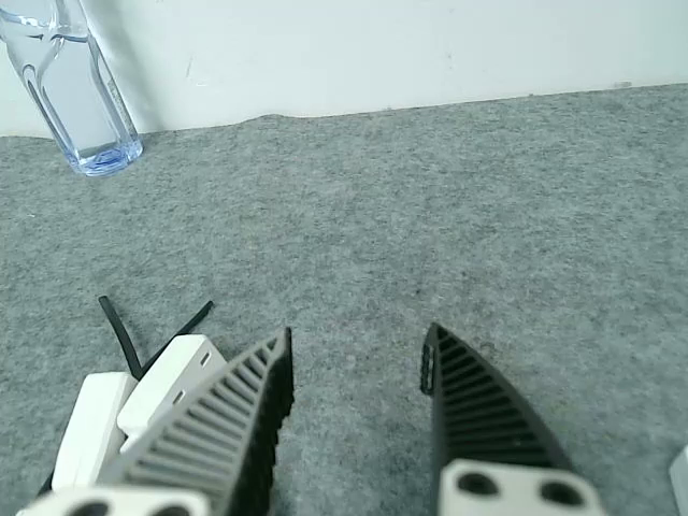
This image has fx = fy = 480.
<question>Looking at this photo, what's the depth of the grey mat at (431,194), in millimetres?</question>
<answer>344 mm</answer>
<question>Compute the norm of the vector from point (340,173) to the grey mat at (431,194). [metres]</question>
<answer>0.075 m</answer>
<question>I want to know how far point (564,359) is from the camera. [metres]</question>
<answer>0.237 m</answer>
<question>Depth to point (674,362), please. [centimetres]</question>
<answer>22.9 cm</answer>
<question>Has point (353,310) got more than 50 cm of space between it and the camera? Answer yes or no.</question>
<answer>No</answer>
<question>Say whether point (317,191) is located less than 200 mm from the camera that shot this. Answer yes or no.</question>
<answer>No</answer>
